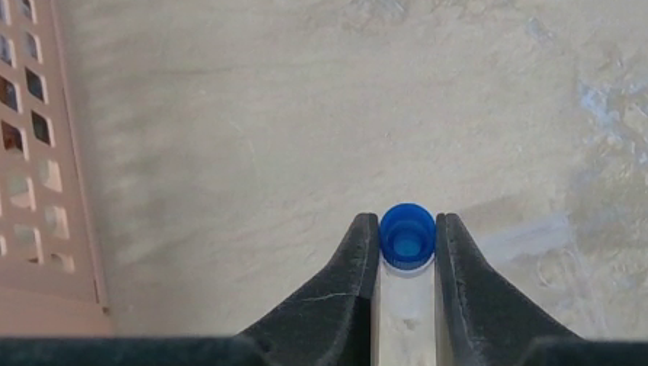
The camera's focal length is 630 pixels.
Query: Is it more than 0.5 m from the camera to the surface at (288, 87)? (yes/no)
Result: No
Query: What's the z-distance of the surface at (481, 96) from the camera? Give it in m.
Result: I'd estimate 0.275 m.
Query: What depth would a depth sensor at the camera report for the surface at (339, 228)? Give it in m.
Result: About 0.270 m from the camera.
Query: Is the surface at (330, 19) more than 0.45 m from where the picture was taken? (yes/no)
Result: No
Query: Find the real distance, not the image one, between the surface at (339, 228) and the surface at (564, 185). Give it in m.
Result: It comes to 0.098 m.
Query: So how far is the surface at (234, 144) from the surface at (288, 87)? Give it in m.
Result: Somewhere around 0.035 m.
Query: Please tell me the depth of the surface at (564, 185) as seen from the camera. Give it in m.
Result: Somewhere near 0.258 m.
